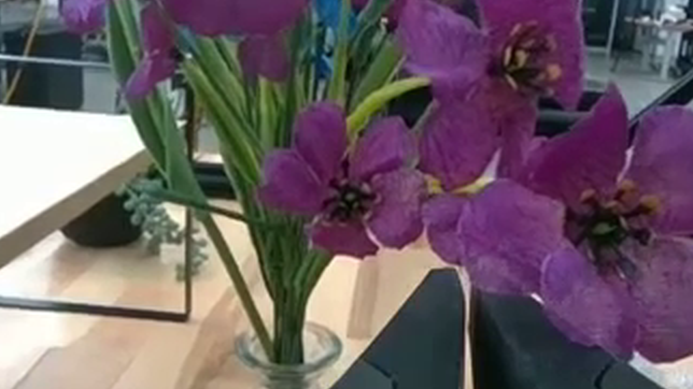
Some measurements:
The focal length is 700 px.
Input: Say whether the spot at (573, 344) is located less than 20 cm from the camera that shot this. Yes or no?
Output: Yes.
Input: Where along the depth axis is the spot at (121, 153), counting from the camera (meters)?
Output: 0.381 m.
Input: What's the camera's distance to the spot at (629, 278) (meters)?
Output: 0.088 m.
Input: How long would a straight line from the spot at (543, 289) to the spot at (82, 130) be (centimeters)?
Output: 39.2 cm.
